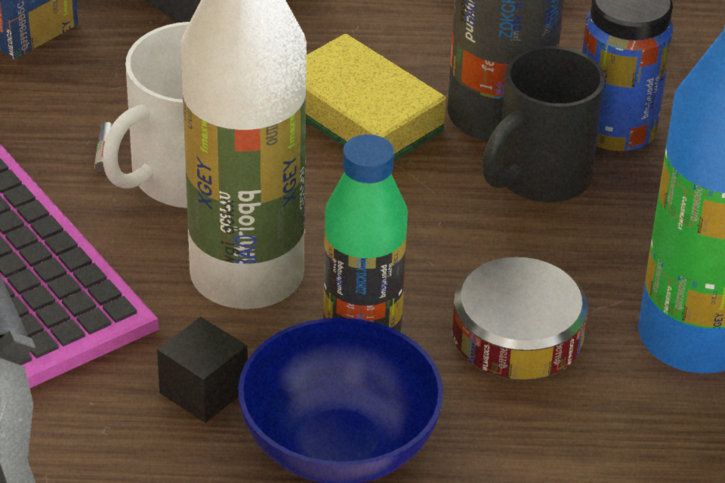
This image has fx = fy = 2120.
The jar near (630, 67) closer than 0.7m to the lens?
(a) Yes (b) No

(b)

How far into the scene is the cube near (202, 368), counting from the camera?
(a) 0.29m (b) 2.70m (c) 0.61m (d) 1.28m

(d)

Can you tell me which is farther away, the spot at pixel (544, 373) or the spot at pixel (678, 1)?
(a) the spot at pixel (678, 1) (b) the spot at pixel (544, 373)

(a)

Any idea how far the spot at pixel (216, 401) is from the jar near (630, 67)?
(a) 0.38m (b) 0.71m

(a)

